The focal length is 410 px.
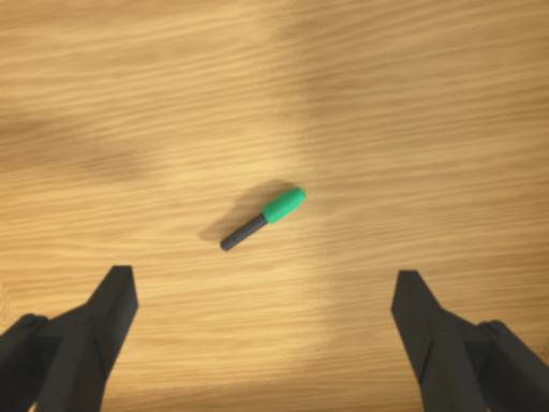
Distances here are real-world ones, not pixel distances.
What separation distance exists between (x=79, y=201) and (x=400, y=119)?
0.159m

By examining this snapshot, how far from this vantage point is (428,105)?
181mm

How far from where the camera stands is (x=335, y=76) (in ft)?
0.576

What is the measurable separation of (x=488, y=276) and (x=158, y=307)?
0.607 ft

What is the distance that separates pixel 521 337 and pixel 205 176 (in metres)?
0.207

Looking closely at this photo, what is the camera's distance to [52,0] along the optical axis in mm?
163

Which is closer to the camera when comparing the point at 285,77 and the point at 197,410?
the point at 285,77

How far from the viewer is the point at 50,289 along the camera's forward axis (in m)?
0.233

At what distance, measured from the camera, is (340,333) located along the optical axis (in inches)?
9.63

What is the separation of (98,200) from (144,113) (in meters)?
0.053

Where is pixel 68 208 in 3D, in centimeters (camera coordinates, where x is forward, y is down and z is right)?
(20.8, 0.1, -10.4)

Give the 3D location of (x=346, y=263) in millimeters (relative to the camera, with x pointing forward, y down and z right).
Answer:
(221, 31, 39)

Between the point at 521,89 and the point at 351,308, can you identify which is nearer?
the point at 521,89

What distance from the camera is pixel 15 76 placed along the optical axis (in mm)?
178

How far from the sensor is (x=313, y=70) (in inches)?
6.86

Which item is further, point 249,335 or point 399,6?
point 249,335

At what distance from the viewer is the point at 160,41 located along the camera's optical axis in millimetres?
170
